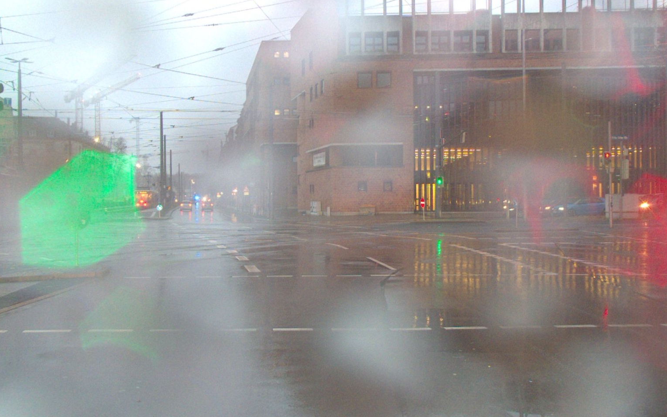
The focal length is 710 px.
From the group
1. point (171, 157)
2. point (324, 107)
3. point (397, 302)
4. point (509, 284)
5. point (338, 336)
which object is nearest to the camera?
point (338, 336)

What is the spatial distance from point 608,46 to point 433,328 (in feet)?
211

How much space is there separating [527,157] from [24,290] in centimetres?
3511

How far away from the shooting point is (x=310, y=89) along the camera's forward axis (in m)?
76.6

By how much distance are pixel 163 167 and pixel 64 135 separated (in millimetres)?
47103

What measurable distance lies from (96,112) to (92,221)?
492 cm

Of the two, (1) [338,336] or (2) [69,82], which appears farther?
(2) [69,82]

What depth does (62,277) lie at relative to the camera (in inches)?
540

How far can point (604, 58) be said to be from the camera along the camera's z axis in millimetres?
65676

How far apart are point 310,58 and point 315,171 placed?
38.6 feet

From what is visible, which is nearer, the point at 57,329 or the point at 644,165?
the point at 57,329

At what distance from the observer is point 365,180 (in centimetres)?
6709

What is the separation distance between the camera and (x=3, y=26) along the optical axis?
1063 cm

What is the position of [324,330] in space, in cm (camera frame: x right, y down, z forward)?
(-10, 133, 810)

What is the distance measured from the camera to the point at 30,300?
10634mm

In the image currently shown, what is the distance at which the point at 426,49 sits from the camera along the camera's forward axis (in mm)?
66616

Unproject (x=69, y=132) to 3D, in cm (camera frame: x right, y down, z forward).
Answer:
(-418, -115, 1122)

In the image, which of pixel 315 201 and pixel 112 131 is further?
pixel 315 201

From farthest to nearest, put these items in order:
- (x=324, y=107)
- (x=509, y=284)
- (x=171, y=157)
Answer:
(x=324, y=107) → (x=171, y=157) → (x=509, y=284)

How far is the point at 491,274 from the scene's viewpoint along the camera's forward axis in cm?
4274

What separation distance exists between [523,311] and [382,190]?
26710 millimetres

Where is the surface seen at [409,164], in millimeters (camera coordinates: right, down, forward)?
(7170, -3963, 66797)

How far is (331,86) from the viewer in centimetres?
6702
